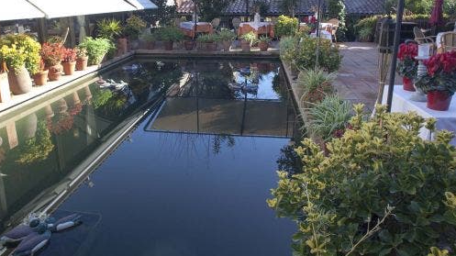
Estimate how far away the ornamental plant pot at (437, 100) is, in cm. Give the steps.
Edges: (426, 98), (451, 98)
Real size ≈ 24.2 cm
Apparent size = 451 − 426 = 25 px
Focal length ≈ 340 px
Distance = focal length × real size / apparent size = 340 × 24.2 / 25 = 329.1 cm
